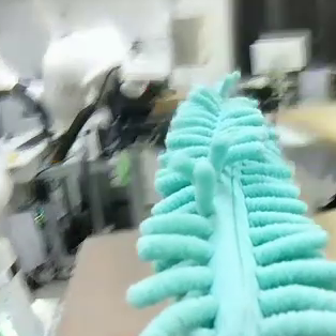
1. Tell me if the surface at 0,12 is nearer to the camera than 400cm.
No
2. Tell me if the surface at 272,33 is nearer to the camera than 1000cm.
Yes
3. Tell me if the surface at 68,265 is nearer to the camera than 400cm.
Yes
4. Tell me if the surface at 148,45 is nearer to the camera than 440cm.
No
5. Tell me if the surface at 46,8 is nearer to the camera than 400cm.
No
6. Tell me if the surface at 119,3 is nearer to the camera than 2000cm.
Yes
